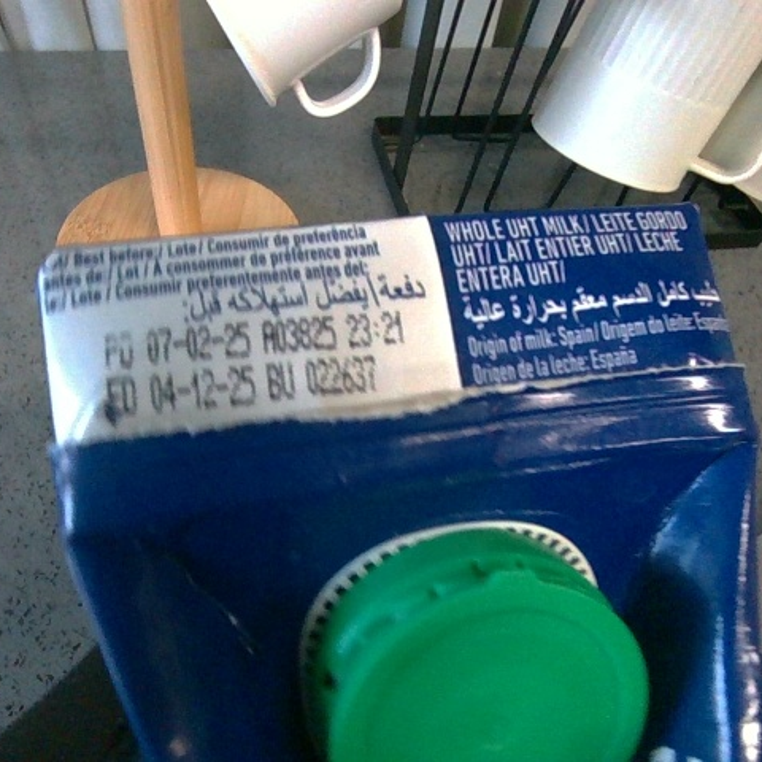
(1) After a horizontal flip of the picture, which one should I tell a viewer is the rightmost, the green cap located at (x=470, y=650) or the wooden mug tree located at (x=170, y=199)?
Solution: The wooden mug tree
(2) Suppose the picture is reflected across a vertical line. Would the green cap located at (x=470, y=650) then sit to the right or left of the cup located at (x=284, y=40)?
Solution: Left
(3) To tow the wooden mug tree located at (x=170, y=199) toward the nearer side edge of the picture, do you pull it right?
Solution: No
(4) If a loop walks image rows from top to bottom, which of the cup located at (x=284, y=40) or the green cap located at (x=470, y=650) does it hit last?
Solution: The green cap
